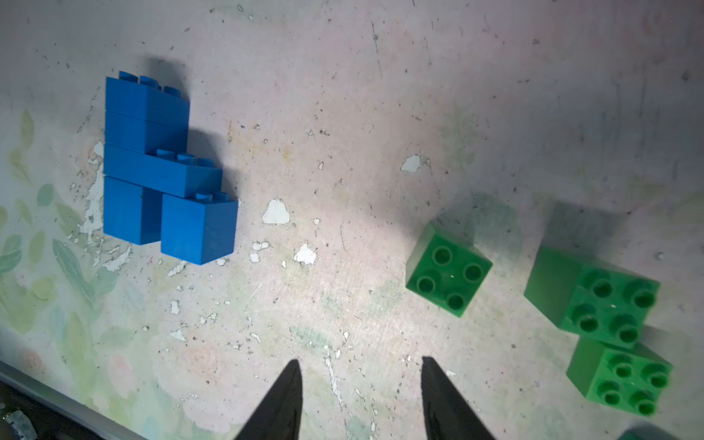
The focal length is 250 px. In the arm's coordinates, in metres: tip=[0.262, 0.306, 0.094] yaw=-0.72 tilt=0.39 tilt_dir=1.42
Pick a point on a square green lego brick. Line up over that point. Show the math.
Square green lego brick: at (622, 378)
Where the gripper would land: (382, 287)
Error right in the picture ≈ 0.130 m
Error up in the picture ≈ -0.027 m
Picture right, in the arm's axes = (cos(yaw), sin(yaw)) = (cos(-0.72), sin(-0.72)) = (0.752, -0.659)
Picture up, in the arm's axes = (-sin(yaw), cos(yaw)) = (0.659, 0.752)
Move = error right × picture right + error up × picture up = 0.130 × (0.752, -0.659) + (-0.027) × (0.659, 0.752) = (0.080, -0.106) m
New position = tip + move = (0.262, 0.306) + (0.080, -0.106) = (0.342, 0.200) m
Length of the move = √(0.080² + (-0.106)²) = 0.133 m
Already lined up (within 0.02 m)? 0.133 ≥ 0.02, so no
